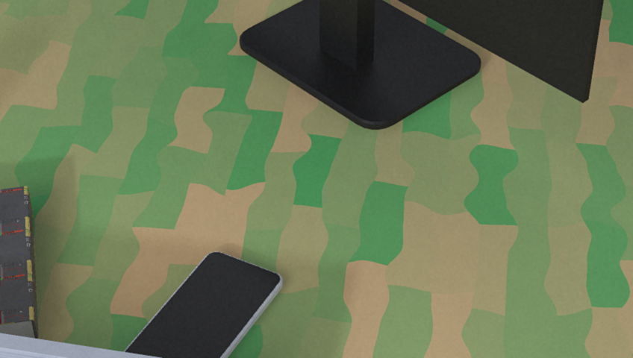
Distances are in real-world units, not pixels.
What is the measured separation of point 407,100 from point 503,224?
0.192 meters

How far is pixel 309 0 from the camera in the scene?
4.940 ft

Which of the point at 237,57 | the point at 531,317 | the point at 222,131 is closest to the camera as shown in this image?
the point at 531,317

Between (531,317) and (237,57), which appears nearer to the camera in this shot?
(531,317)

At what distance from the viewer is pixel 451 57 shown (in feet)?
4.661

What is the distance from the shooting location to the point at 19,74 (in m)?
1.420

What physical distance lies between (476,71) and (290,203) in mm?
274

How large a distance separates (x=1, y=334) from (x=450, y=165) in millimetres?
471

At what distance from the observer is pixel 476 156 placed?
4.308ft

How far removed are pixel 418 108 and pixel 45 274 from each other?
0.409 meters

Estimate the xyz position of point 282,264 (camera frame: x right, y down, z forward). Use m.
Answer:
(-0.030, 0.075, 1.202)

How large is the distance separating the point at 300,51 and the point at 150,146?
205 mm

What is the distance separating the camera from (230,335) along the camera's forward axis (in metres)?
1.126

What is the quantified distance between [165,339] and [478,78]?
47.1 cm

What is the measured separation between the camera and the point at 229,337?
112.5 centimetres

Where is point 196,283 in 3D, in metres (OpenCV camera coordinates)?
(-0.103, 0.090, 1.173)

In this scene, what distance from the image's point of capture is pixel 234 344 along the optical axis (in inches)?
44.13

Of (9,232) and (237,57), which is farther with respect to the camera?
(237,57)

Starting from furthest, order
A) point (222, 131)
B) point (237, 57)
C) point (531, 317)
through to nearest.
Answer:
point (237, 57), point (222, 131), point (531, 317)

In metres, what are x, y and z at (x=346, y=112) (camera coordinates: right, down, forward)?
(0.030, -0.065, 1.354)

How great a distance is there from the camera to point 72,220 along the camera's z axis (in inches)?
49.14

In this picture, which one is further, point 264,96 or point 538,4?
point 264,96

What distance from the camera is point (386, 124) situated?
134.2cm
